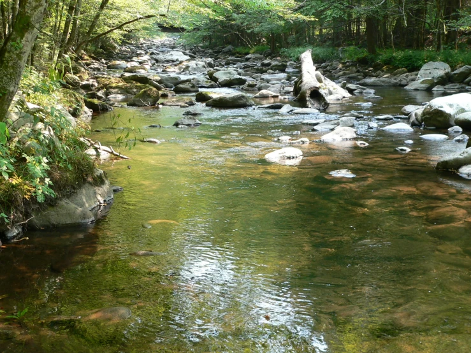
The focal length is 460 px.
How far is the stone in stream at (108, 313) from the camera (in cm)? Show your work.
Edges: (84, 318), (131, 312)
True span ≈ 33.7 cm
Apparent span = √((131 − 84)² + (318 − 312)²) = 47 px
Depth = focal length × true span ÷ apparent span = 460 × 33.7 ÷ 47 = 329.8 cm
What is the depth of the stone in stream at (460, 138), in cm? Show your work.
Edges: (452, 139), (468, 138)
True span ≈ 32.6 cm
Apparent span = √((468 − 452)² + (139 − 138)²) = 16 px
Depth = focal length × true span ÷ apparent span = 460 × 32.6 ÷ 16 = 937.2 cm
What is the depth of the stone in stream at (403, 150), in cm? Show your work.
Edges: (395, 149), (411, 149)
True span ≈ 30.2 cm
Apparent span = 411 − 395 = 16 px
Depth = focal length × true span ÷ apparent span = 460 × 30.2 ÷ 16 = 868.2 cm
